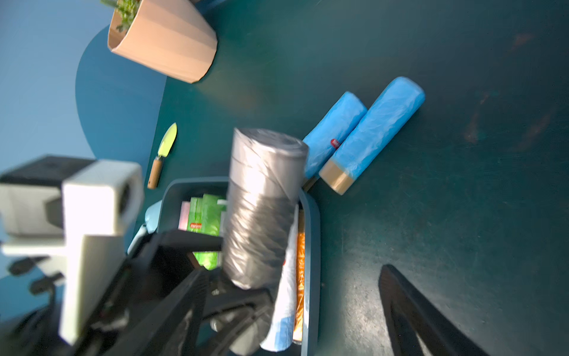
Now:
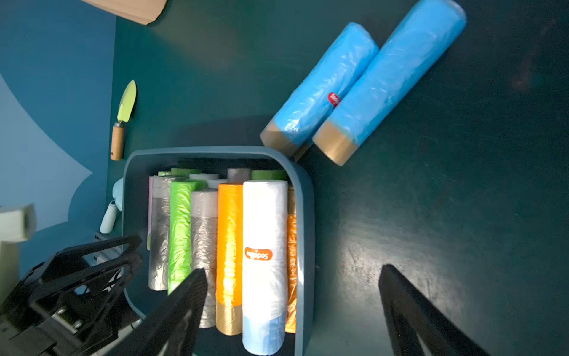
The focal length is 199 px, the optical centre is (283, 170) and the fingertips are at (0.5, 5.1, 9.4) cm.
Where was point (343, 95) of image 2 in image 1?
[342, 141]
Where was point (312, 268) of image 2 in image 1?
[318, 283]
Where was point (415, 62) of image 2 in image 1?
[391, 120]
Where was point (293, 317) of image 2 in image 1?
[300, 325]
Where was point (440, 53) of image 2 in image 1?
[410, 114]
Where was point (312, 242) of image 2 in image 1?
[318, 260]
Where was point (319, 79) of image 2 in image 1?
[324, 129]
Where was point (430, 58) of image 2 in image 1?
[403, 118]
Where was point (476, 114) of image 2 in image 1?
[442, 157]
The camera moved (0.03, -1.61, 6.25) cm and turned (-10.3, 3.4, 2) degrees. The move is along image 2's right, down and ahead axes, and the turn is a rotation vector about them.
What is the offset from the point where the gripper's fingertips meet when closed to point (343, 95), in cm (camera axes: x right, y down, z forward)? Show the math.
In image 1: (342, 141)
Lens distortion: small
Corrected for the turn = (342, 141) rotated by (10.3, -3.4, -2) degrees = (330, 102)
Disparity in x = 330 - 343 = -13 px
Pixels from centre = 330 - 283 = 47 px
Depth = (focal length · move right - pixels from centre · move ahead) / disparity = (199 · 0.03 - 47 · 6.25) / (-13) = (5.97 - 293.75) / (-13) = -287.78 / (-13) = 22.1 cm
Right of the camera ≈ 6.7 cm
Down from the camera ≈ -7.7 cm
Offset = (right, down, depth) - fingertips = (6.7, -7.7, 22.1) - (0.5, 5.1, 9.4) = (6.2, -12.8, 12.7) cm
Between the fingers? no
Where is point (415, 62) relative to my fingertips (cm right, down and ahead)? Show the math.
In image 1: (391, 120)
Lens distortion: small
Corrected for the turn = (391, 120) rotated by (10.3, -3.4, -2) degrees = (380, 78)
Disparity in x = 380 - 415 = -35 px
Pixels from centre = 380 - 283 = 97 px
Depth = (focal length · move right - pixels from centre · move ahead) / disparity = (199 · 0.03 - 97 · 6.25) / (-35) = (5.97 - 606.25) / (-35) = -600.28 / (-35) = 17.2 cm
Right of the camera ≈ 11.4 cm
Down from the camera ≈ -8.7 cm
Offset = (right, down, depth) - fingertips = (11.4, -8.7, 17.2) - (0.5, 5.1, 9.4) = (10.9, -13.8, 7.8) cm
Between the fingers? no
